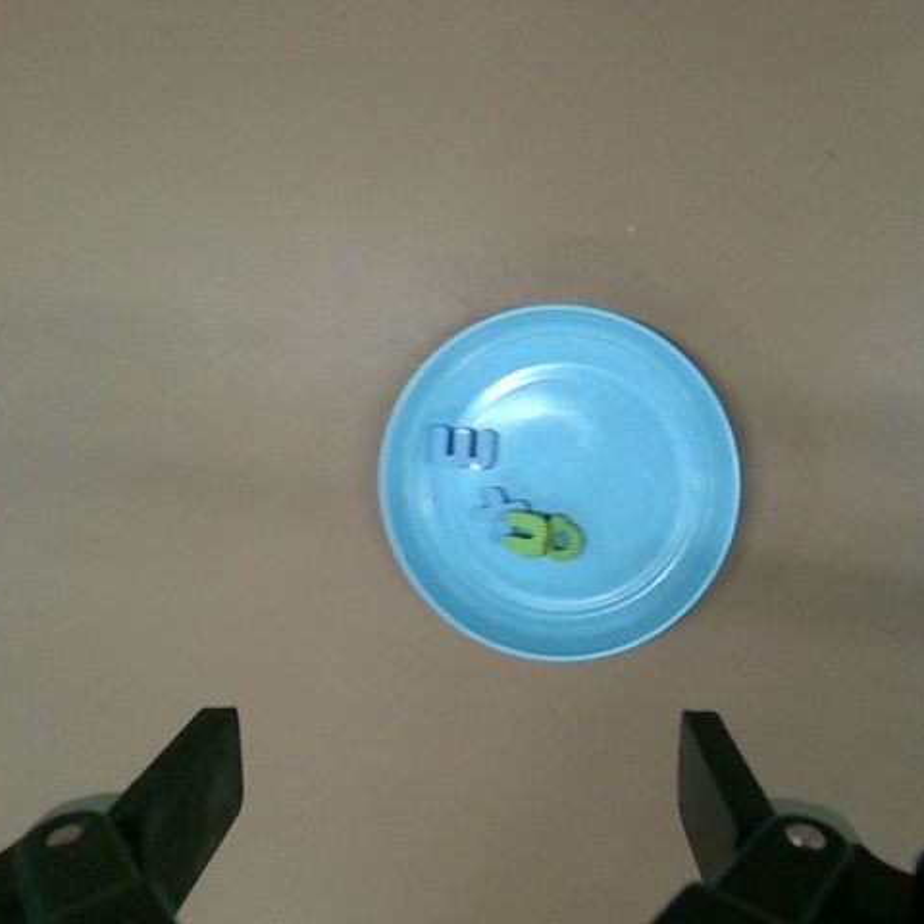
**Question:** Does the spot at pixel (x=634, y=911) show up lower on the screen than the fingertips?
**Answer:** Yes.

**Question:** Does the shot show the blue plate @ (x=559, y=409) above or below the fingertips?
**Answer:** Above.

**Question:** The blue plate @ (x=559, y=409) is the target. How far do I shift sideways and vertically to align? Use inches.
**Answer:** 1.6 in right, then 2.9 in up.

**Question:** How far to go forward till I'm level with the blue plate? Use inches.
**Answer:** 10.7 in.

